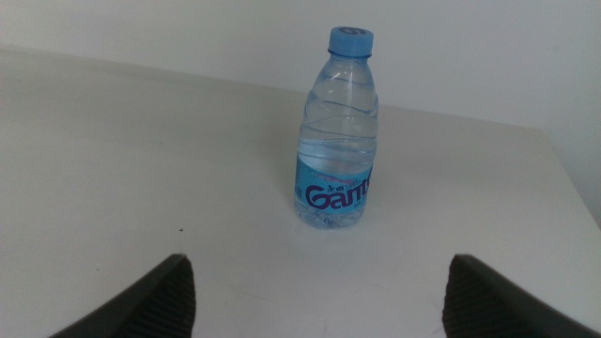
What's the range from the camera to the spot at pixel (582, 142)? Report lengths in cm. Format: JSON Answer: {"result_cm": 59.5}
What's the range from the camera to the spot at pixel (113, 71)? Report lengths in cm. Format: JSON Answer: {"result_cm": 66.0}
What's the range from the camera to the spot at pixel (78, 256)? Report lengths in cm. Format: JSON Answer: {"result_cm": 31.7}
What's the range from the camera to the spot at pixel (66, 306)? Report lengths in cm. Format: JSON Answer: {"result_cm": 27.7}
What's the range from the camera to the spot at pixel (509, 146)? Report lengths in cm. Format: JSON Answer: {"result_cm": 54.2}
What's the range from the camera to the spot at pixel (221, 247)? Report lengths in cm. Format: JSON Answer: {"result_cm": 33.8}
